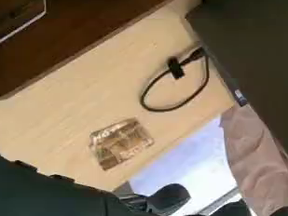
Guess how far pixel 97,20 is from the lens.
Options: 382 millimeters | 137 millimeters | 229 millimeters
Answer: 229 millimeters
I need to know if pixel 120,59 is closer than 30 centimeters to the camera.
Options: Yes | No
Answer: No
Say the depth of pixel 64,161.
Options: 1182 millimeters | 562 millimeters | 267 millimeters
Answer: 562 millimeters
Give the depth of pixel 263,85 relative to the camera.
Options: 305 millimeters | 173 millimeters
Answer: 305 millimeters
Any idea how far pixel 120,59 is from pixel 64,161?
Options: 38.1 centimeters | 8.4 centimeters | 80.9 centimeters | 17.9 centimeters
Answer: 17.9 centimeters
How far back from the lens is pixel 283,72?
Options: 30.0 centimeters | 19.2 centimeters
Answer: 30.0 centimeters
